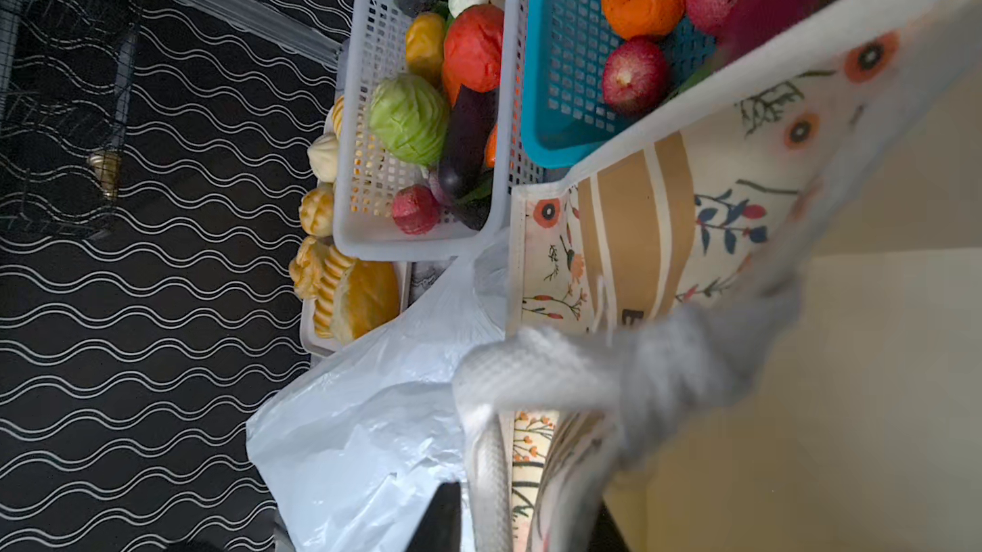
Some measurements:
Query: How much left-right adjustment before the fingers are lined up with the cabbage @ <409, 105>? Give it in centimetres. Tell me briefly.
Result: About 10.5 centimeters left.
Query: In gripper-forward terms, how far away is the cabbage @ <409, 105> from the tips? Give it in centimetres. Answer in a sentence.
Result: I'd say 43.2 centimeters.
